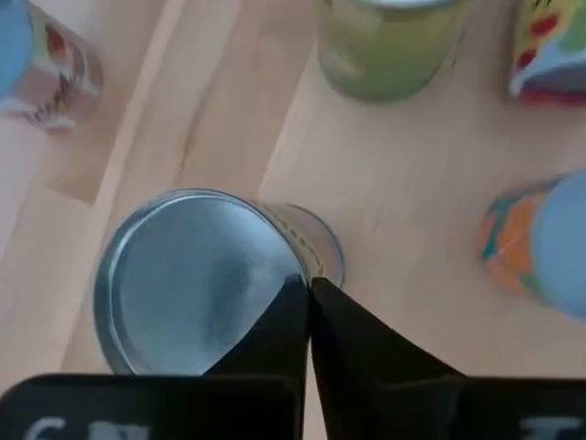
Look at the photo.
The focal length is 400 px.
Q: Camera distance of the silver-topped can at (294, 249)? In millimetres, please.
A: 118
Q: Camera distance of pixel (333, 262)? In millimetres, please.
A: 211
Q: Camera distance of pixel (127, 368)? In millimetres, please.
A: 122
Q: Camera distance of pixel (29, 207)? In millimetres, please.
A: 239
Q: Camera distance of pixel (311, 342)? In millimetres, please.
A: 93
Q: Camera distance of pixel (182, 341)? In millimetres, please.
A: 125
Q: Judging from the image, how far is pixel (333, 262) from pixel (366, 209)? In millimetres, please.
A: 34
Q: Please give distance of the silver-topped can at (294, 249) from pixel (29, 207). In millimetres, please.
A: 207
